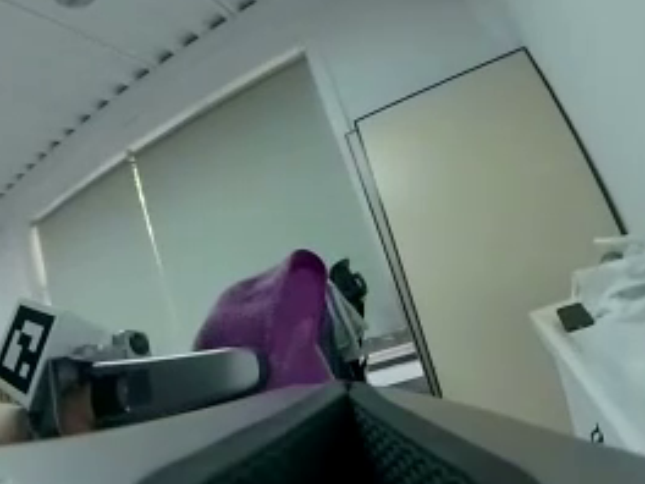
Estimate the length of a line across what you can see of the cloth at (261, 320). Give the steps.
Physical size ≈ 7.6 cm
Opposite edges: (202, 323), (327, 317)
Apparent size = sqrt((327 - 202)^2 + (323 - 317)^2) = 125 px
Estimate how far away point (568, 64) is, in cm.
125.2
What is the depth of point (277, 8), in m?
2.264
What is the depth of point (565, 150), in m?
1.434
